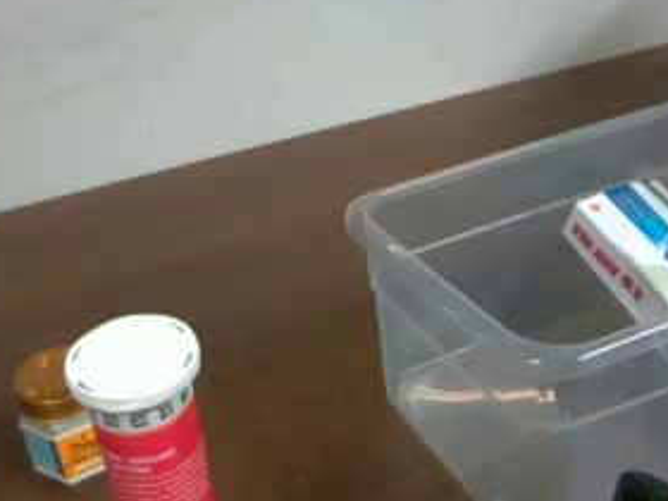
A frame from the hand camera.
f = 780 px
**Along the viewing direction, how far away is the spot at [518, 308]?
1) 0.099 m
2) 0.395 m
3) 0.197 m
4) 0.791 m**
2) 0.395 m

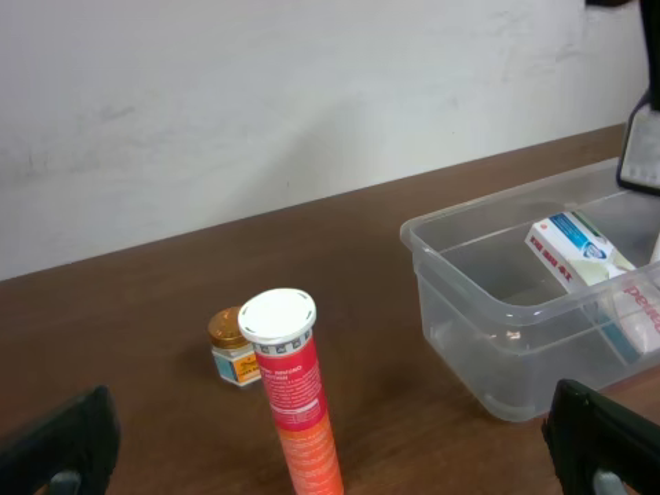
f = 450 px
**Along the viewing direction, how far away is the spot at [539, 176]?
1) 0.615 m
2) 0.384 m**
1) 0.615 m

